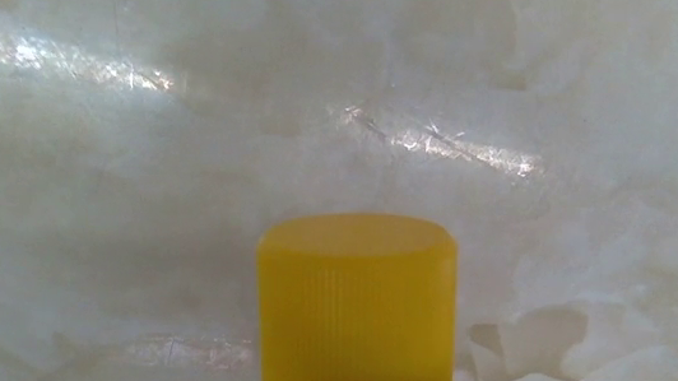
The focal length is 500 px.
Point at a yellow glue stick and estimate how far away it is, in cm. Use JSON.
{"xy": [356, 287], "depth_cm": 5.3}
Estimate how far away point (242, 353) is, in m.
0.128
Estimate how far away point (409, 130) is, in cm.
11.9
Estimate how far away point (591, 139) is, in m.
0.131
